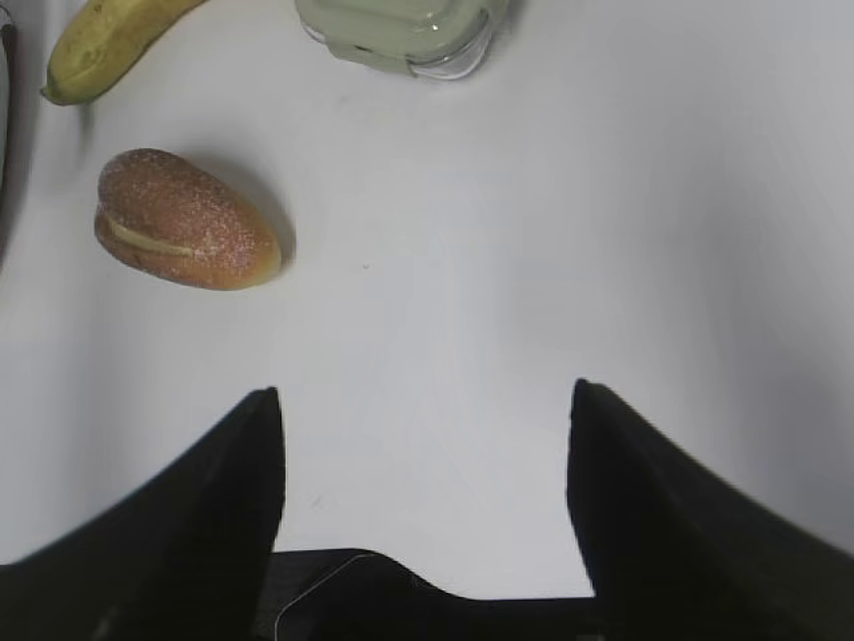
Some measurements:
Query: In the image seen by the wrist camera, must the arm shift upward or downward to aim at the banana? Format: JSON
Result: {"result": "up"}
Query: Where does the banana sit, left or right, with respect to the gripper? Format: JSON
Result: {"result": "left"}
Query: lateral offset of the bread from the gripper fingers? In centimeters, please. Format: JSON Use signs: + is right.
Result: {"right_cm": -12.0}
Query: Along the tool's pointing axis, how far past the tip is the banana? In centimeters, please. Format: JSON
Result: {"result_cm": 33.0}
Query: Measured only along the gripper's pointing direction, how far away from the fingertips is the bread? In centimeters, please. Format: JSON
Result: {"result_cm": 21.1}
